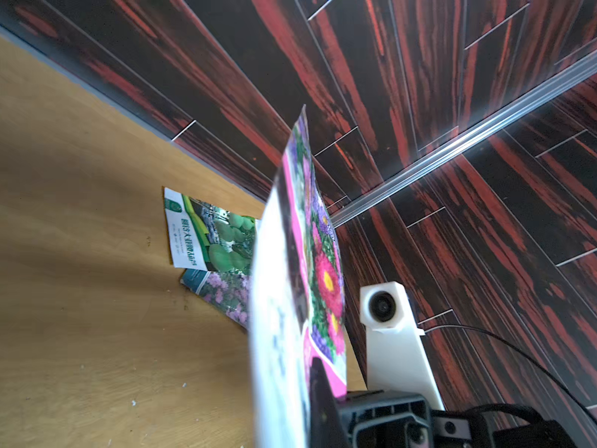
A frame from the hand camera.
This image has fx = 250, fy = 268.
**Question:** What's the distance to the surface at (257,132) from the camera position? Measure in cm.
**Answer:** 47.7 centimeters.

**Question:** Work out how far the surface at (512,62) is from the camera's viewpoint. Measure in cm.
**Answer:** 52.4 centimeters.

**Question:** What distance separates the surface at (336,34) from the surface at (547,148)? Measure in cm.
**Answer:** 59.7 centimeters.

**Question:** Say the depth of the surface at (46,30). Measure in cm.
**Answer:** 28.4 centimeters.

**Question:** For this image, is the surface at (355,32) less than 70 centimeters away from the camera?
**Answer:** Yes.

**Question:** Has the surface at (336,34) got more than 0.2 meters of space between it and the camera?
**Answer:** Yes.

